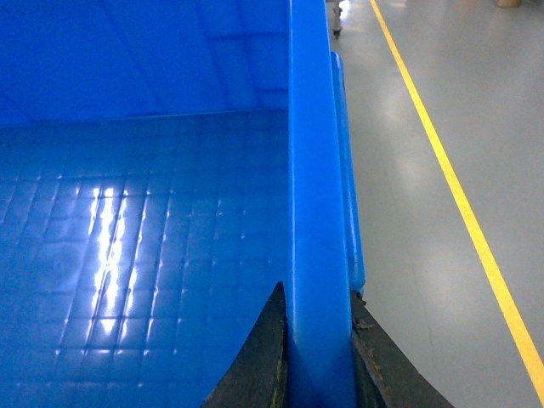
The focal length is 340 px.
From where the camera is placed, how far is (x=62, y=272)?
0.905 ft

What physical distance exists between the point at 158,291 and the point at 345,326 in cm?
21.3

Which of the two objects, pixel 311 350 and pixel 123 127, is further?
pixel 123 127

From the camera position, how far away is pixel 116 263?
0.27m

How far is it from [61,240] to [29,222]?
0.04 meters

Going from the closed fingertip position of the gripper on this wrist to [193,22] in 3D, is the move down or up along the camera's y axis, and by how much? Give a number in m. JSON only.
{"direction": "up", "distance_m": 0.153}

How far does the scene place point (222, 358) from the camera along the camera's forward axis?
23.1 cm

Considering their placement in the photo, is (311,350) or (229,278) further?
(229,278)

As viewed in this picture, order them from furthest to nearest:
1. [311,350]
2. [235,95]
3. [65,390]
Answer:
1. [235,95]
2. [65,390]
3. [311,350]

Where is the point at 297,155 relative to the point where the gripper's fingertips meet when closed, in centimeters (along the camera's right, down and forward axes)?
(-0.3, -3.9, 0.1)

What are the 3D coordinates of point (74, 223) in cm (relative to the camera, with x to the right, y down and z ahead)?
(-17.7, 1.0, 29.6)

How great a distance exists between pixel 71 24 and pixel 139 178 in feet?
0.41

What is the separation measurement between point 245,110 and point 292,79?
21.3 cm

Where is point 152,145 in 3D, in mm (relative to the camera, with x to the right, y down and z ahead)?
(-117, -61, 319)

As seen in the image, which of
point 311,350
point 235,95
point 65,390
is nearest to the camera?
point 311,350

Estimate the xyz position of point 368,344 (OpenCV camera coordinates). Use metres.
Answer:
(0.020, 0.030, 0.077)

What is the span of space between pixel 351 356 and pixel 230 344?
17.2cm

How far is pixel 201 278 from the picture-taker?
26.0 cm

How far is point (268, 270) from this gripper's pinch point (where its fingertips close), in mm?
158

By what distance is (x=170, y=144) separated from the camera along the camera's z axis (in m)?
0.32

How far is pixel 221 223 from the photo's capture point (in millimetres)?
280

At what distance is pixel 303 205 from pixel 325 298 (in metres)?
0.03

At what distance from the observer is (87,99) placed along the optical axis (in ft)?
1.03

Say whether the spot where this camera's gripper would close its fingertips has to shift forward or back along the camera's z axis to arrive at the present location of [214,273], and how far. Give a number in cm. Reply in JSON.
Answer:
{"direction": "forward", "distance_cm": 16.0}

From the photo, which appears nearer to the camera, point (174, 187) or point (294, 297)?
point (294, 297)

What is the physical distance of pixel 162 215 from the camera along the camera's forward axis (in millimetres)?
289

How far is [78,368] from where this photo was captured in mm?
241
